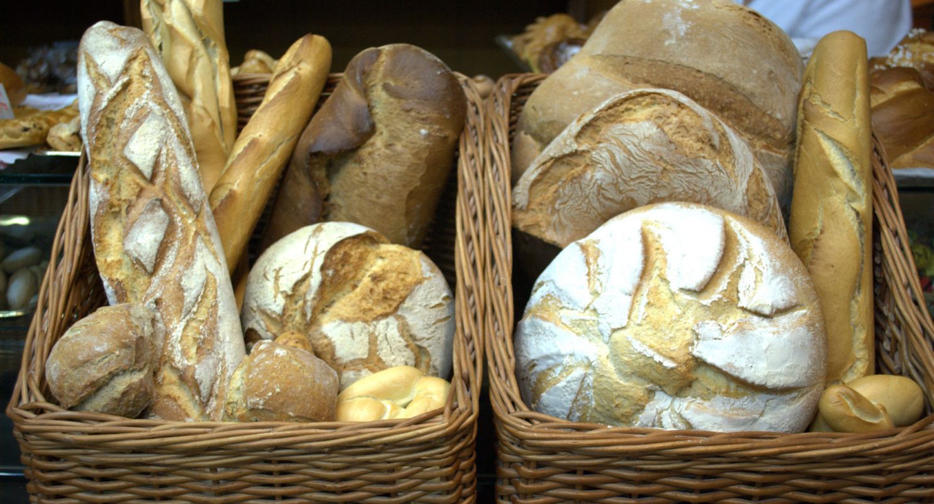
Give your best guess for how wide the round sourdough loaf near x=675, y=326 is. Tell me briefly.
Roughly 10 in.
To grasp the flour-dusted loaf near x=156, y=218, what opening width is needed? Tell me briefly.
I'd estimate 4 in.
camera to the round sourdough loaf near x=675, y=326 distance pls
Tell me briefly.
31 in or so.
